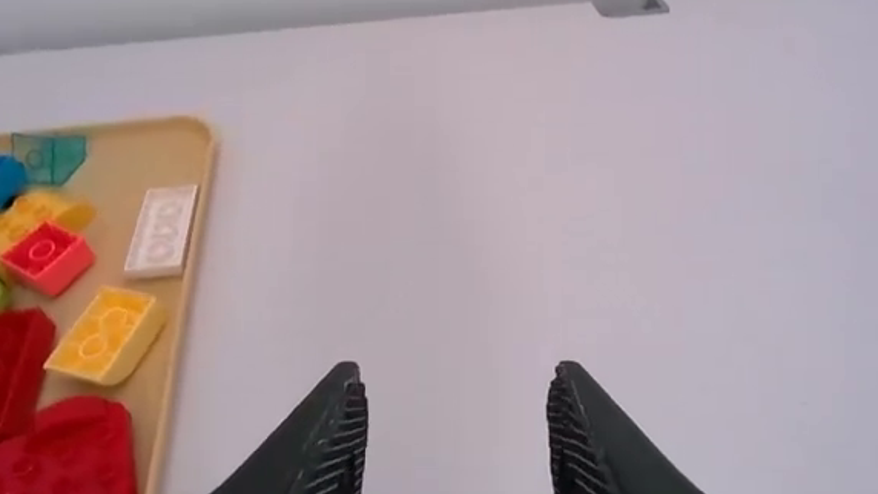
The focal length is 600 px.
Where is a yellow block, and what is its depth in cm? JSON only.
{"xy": [106, 335], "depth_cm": 29.8}
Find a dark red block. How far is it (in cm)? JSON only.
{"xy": [2, 373], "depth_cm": 28.4}
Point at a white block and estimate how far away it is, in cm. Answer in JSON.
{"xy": [160, 232], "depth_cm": 36.2}
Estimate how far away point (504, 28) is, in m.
0.53
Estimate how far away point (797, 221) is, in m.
0.38
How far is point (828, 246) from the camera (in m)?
0.36
